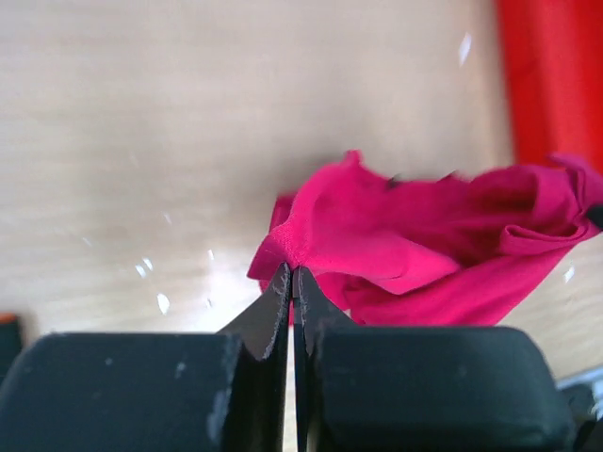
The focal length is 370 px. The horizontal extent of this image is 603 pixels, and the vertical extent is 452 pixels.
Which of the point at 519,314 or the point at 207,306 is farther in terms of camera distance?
the point at 519,314

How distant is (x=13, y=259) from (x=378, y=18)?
519mm

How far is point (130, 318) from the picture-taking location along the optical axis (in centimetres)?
38.2

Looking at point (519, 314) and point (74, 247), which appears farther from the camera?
point (519, 314)

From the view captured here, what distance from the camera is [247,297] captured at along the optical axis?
0.42 m

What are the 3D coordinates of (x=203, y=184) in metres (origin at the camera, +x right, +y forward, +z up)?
(-0.110, 0.415, 0.049)

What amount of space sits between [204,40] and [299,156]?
17.2cm

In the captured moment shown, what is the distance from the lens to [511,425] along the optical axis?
0.096 ft

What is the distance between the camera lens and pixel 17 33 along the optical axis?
1.213 feet

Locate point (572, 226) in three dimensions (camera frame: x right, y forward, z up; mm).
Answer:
(226, 306, 1)

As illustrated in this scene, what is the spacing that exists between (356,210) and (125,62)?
30.7 cm

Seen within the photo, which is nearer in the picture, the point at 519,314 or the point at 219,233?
the point at 219,233

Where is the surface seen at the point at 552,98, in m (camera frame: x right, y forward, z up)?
(0.332, 0.486, 0.172)

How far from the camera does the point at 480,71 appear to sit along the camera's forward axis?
550mm

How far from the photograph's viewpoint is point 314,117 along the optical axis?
0.46 m

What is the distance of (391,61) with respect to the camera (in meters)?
0.50

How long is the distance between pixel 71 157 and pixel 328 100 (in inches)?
11.80

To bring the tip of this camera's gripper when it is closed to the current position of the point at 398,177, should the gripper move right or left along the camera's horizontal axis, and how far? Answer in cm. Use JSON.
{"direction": "right", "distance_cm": 13.0}

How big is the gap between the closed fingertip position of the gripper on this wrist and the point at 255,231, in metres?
0.28

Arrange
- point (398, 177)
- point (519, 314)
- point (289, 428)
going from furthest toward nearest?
point (519, 314), point (398, 177), point (289, 428)

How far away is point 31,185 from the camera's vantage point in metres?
0.36

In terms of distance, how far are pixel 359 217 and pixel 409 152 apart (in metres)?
0.13

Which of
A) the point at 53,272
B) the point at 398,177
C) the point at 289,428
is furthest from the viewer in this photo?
the point at 398,177

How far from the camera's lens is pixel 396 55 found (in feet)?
1.66

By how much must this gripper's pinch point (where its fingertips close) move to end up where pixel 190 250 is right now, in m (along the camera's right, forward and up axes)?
(-0.119, 0.256, -0.006)

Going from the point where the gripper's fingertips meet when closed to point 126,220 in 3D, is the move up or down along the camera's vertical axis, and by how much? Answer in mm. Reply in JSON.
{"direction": "up", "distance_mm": 26}

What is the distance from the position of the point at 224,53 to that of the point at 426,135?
0.935 feet
